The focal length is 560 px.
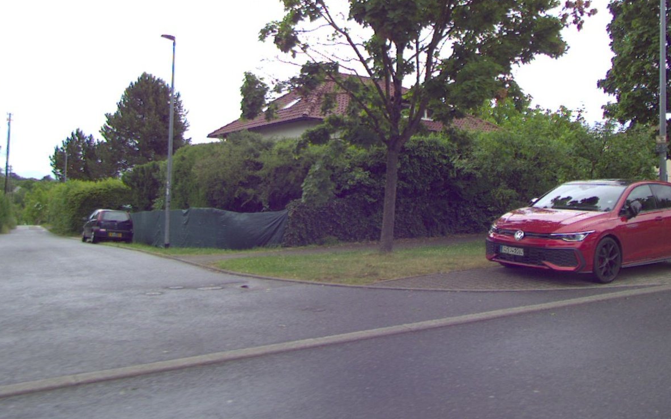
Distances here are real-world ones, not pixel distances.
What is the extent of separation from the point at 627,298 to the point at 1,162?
55095 mm

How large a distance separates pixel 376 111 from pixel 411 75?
104 cm

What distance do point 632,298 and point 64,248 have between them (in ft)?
42.8

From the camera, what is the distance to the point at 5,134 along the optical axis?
4865cm

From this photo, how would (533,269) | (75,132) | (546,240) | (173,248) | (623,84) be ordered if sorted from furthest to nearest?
(75,132)
(623,84)
(173,248)
(533,269)
(546,240)

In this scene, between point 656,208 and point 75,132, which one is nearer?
point 656,208

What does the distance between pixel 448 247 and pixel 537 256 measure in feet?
14.1

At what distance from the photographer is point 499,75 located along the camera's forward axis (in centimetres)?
978

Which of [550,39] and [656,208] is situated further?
[550,39]

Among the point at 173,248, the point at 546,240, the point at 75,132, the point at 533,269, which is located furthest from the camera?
the point at 75,132

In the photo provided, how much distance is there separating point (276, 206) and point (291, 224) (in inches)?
110

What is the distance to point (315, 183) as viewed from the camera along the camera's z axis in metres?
10.5

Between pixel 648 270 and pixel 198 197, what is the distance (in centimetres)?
1385

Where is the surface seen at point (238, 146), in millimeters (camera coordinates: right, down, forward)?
(-3053, -1881, 17275)

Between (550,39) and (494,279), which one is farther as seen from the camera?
(550,39)

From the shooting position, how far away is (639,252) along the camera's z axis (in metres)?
8.85

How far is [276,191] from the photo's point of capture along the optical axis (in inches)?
665

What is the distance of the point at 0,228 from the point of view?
118 ft

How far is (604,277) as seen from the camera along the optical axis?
8.20 meters

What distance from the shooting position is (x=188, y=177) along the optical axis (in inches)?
776

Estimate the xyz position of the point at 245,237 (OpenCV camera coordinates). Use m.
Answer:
(-2.54, 0.75, 15.54)

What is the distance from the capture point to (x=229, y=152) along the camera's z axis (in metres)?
15.9

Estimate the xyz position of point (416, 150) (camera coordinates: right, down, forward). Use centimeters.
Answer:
(232, -164, 1614)
